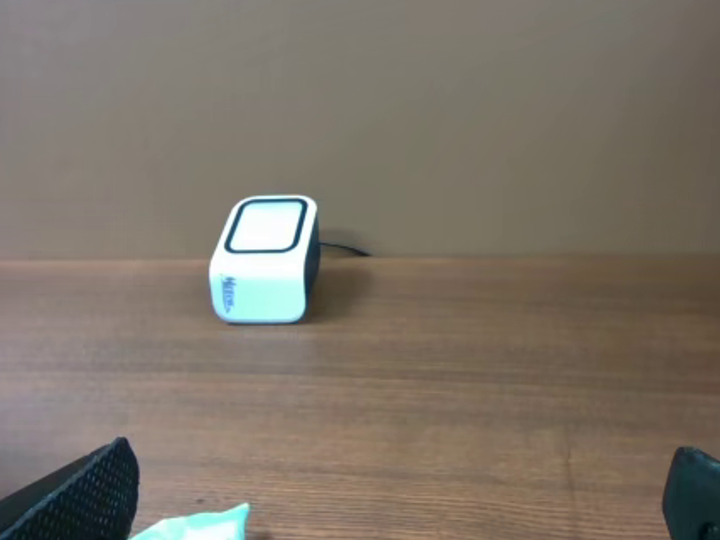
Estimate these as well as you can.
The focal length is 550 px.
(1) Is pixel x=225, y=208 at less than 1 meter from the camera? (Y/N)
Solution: Y
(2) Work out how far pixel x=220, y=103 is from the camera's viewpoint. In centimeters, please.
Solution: Looks like 60.0 centimeters.
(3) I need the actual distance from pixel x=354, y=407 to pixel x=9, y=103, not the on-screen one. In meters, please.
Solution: The distance is about 0.536 meters.
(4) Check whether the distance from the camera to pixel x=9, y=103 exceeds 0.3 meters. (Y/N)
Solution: Y
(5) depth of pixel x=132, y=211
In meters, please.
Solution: It's about 0.675 meters away.
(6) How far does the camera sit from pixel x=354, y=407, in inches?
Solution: Around 15.9 inches.
